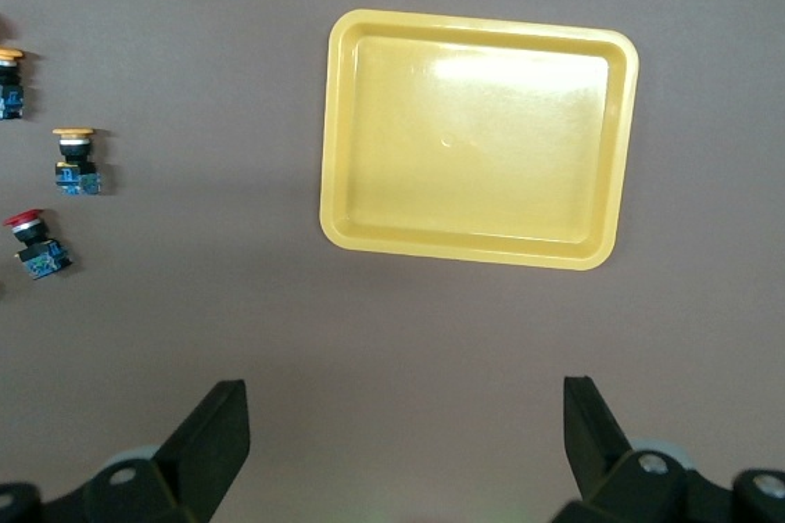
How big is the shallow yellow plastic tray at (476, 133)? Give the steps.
Physical span ≈ 33.1 cm
Edge pixels: (326, 126), (626, 153)
Span in pixels = √((626 − 326)² + (153 − 126)²) = 301 px
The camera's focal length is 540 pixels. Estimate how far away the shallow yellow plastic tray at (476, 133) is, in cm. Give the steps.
Distance = focal length × physical span / span in pixels = 540 × 33.1 / 301 = 59.4 cm
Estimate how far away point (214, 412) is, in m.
0.129
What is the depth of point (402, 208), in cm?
62.9
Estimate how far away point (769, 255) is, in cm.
61.8
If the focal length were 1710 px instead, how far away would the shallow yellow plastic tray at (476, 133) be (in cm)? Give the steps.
Distance = focal length × physical span / span in pixels = 1710 × 33.1 / 301 = 188.0 cm
